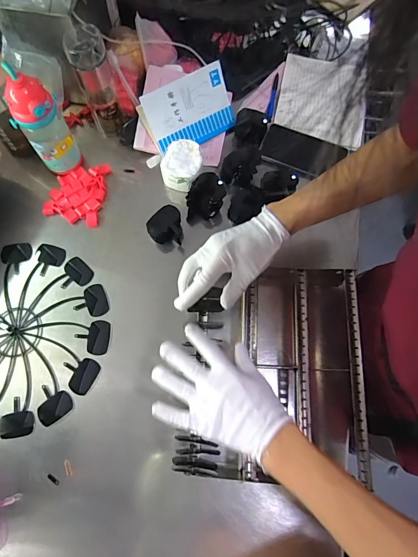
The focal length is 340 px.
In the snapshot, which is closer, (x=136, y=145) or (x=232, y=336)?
(x=232, y=336)

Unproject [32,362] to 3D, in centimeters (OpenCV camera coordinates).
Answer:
(-30.7, 14.5, 55.7)

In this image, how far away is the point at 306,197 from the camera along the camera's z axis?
46.1 centimetres

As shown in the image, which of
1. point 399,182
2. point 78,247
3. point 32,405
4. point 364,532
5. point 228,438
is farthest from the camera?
point 78,247

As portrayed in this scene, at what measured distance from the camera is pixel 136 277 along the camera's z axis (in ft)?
2.035

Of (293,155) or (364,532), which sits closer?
(364,532)

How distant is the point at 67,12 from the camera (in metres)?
0.517

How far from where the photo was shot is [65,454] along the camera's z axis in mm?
519

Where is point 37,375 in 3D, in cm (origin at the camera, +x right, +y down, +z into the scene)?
(-29.4, 16.5, 55.1)

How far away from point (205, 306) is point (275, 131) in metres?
0.401

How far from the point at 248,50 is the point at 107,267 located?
1.917ft

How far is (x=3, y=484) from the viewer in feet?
1.653

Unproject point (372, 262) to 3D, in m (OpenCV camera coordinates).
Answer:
(0.322, -0.034, 0.710)

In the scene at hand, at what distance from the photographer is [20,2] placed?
0.507m

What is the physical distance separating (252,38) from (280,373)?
28.61 inches

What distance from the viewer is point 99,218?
24.78 inches

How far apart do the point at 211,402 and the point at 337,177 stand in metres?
0.335

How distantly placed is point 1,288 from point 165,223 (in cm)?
33.0

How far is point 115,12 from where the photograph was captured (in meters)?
0.664

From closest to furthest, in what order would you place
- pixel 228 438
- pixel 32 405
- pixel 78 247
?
pixel 228 438 < pixel 32 405 < pixel 78 247

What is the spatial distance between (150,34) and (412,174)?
0.553 m

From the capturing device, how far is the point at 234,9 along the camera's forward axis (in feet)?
2.414

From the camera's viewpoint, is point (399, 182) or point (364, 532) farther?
point (399, 182)
